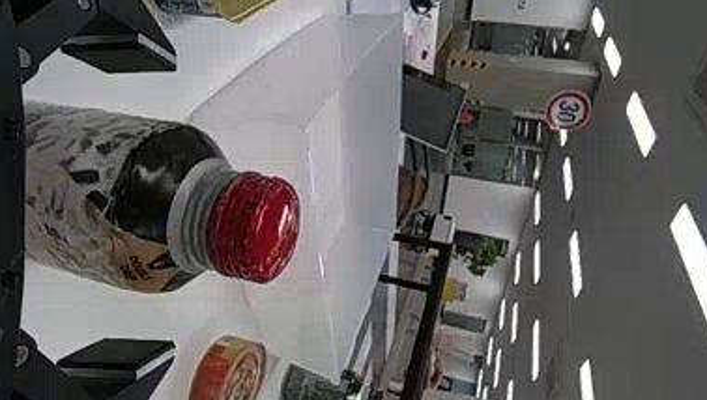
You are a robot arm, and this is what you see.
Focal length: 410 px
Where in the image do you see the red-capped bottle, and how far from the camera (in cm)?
[109, 202], 13 centimetres
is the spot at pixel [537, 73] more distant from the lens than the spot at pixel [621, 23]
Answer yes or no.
yes
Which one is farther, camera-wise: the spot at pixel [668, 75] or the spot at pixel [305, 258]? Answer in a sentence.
Comparing the spot at pixel [305, 258] and the spot at pixel [668, 75], the more distant object is the spot at pixel [668, 75].
